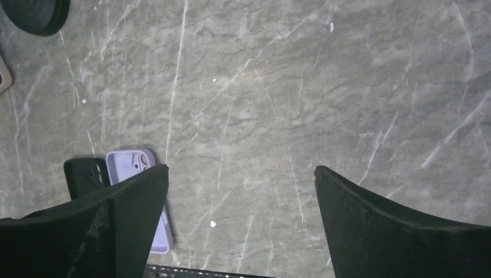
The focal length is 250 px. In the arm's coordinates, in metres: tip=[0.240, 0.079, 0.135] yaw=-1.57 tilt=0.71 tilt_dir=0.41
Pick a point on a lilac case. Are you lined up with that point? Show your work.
Lilac case: at (127, 161)
Going straight down, the gripper lands at: (284, 129)
Error right in the picture ≈ -0.214 m
Error up in the picture ≈ -0.057 m
Picture right, in the arm's axes = (cos(yaw), sin(yaw)) = (cos(-1.57), sin(-1.57)) = (0.001, -1.000)
Picture up, in the arm's axes = (-sin(yaw), cos(yaw)) = (1.000, 0.001)
Move = error right · picture right + error up · picture up = -0.214 · (0.001, -1.000) + (-0.057) · (1.000, 0.001) = (-0.057, 0.214) m
Goal = tip + move = (0.240, 0.079) + (-0.057, 0.214) = (0.183, 0.293) m
Distance to move = √((-0.057)² + 0.214²) = 0.221 m
Lined up (within 0.02 m)? 0.221 ≥ 0.02, so no
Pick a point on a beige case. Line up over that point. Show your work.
Beige case: at (6, 77)
Going straight down, the gripper lands at: (284, 129)
Error right in the picture ≈ -0.419 m
Error up in the picture ≈ 0.056 m
Picture right, in the arm's axes = (cos(yaw), sin(yaw)) = (cos(-1.57), sin(-1.57)) = (0.001, -1.000)
Picture up, in the arm's axes = (-sin(yaw), cos(yaw)) = (1.000, 0.001)
Move = error right · picture right + error up · picture up = -0.419 · (0.001, -1.000) + 0.056 · (1.000, 0.001) = (0.056, 0.419) m
Goal = tip + move = (0.240, 0.079) + (0.056, 0.419) = (0.296, 0.498) m
Distance to move = √(0.056² + 0.419²) = 0.423 m
Lined up before moving (within 0.02 m)? 0.423 ≥ 0.02, so no
